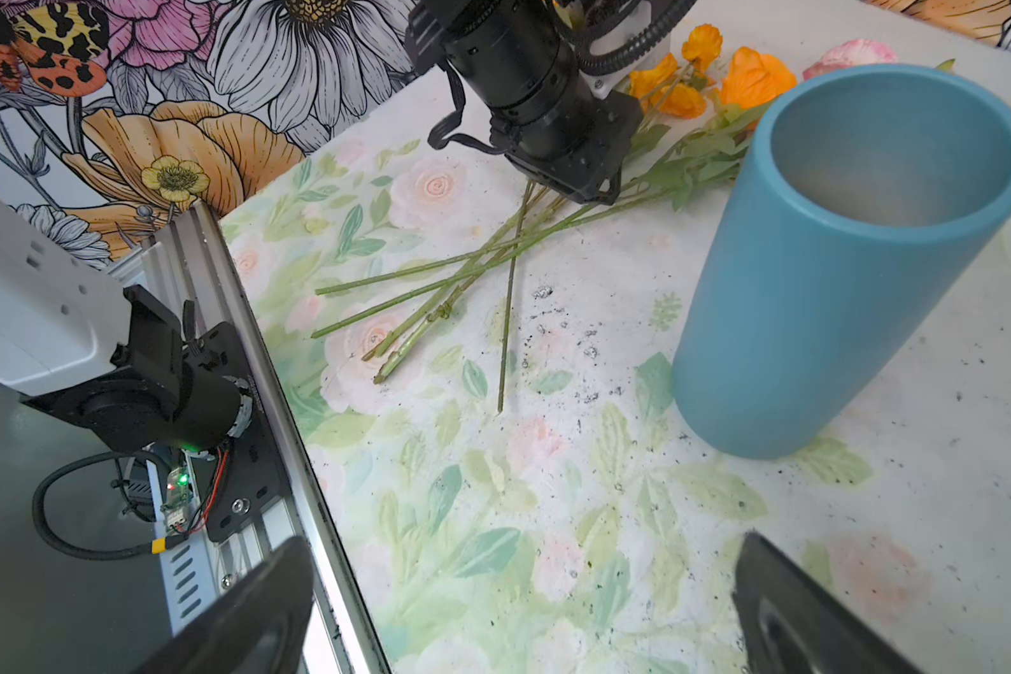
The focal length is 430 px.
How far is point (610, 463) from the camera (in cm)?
31.4
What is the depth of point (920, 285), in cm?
13.1
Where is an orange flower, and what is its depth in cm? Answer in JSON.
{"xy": [757, 80], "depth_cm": 37.7}
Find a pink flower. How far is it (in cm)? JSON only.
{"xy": [859, 51], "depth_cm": 35.4}
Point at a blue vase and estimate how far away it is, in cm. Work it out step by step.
Location: (889, 165)
Opposite edges: (739, 174), (918, 325)
Size in the image = √((918 − 739)² + (325 − 174)²) = 234 px
Real size ≈ 8.0 cm
Depth = focal length × real size / size in the image = 430 × 8.0 / 234 = 14.7 cm
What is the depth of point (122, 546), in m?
0.369
